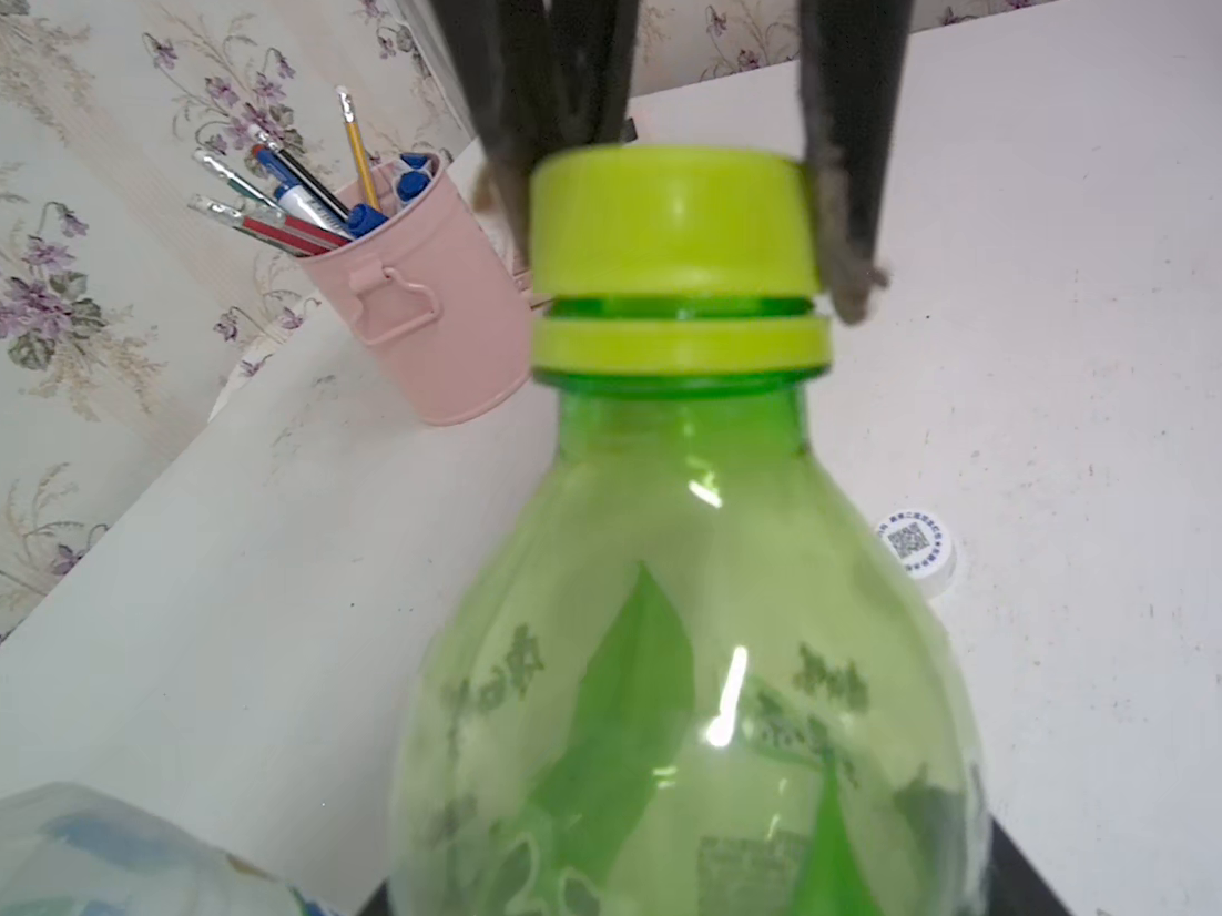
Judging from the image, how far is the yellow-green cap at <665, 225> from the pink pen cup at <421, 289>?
Somewhere around 35.0 cm.
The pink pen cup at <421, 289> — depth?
It's roughly 38.2 cm from the lens.
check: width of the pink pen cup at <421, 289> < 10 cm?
yes
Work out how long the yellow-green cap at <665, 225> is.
I'd guess 2.7 cm.
